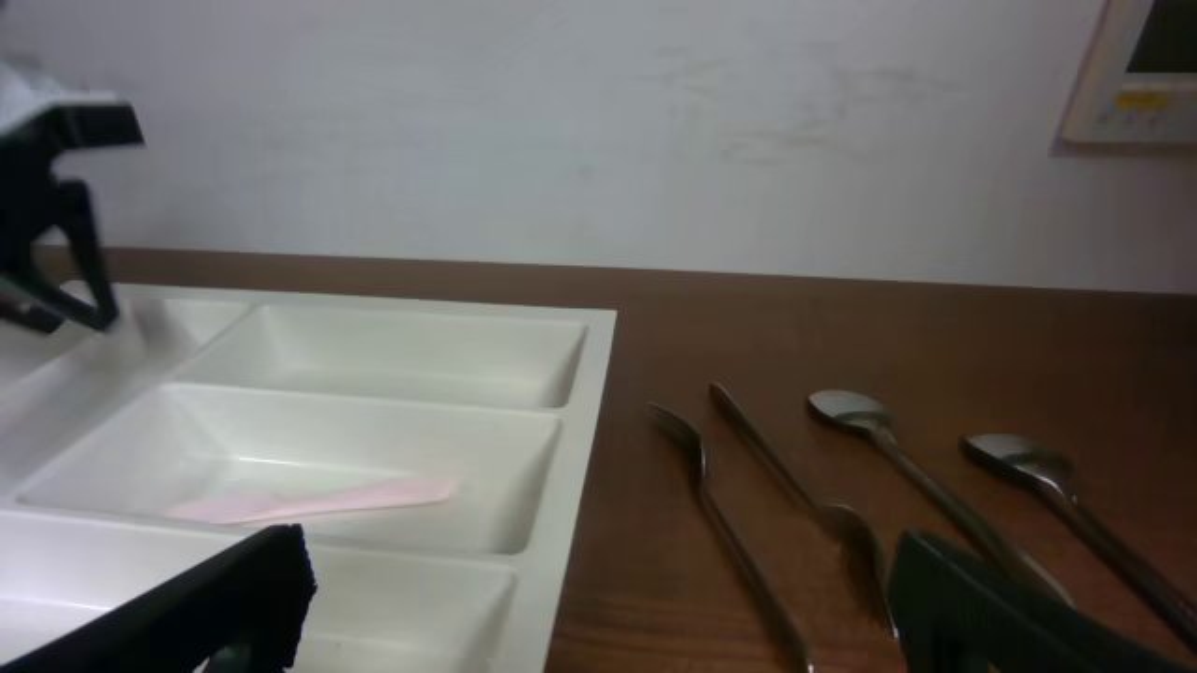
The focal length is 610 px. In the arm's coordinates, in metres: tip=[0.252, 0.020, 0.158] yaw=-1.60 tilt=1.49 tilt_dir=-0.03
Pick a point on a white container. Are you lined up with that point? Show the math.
White container: pixel (275, 393)
Going straight down, the gripper lands: below the picture
Gap right in the picture ≈ -0.184 m
Gap up in the picture ≈ 0.221 m
Picture right, in the arm's axes = (cos(yaw), sin(yaw)) = (cos(-1.60), sin(-1.60)) = (-0.029, -1.000)
Picture up, in the arm's axes = (-sin(yaw), cos(yaw)) = (1.000, -0.029)
Move = gap right × picture right + gap up × picture up = -0.184 × (-0.029, -1.000) + 0.221 × (1.000, -0.029) = (0.226, 0.178) m
Goal = tip + move = (0.252, 0.020) + (0.226, 0.178) = (0.478, 0.198) m
Length of the move = √(0.226² + 0.178²) = 0.288 m
Lined up (within 0.02 m)? 0.288 ≥ 0.02, so no
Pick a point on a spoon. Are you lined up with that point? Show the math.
Spoon: pixel (853, 412)
Going straight down, the gripper lands: below the picture
Gap right in the picture ≈ 0.172 m
Gap up in the picture ≈ 0.261 m
Picture right, in the arm's axes = (cos(yaw), sin(yaw)) = (cos(-1.60), sin(-1.60)) = (-0.029, -1.000)
Picture up, in the arm's axes = (-sin(yaw), cos(yaw)) = (1.000, -0.029)
Move = gap right × picture right + gap up × picture up = 0.172 × (-0.029, -1.000) + 0.261 × (1.000, -0.029) = (0.256, -0.180) m
Goal = tip + move = (0.252, 0.020) + (0.256, -0.180) = (0.508, -0.160) m
Length of the move = √(0.256² + (-0.180)²) = 0.313 m
Lined up (within 0.02 m)? 0.313 ≥ 0.02, so no
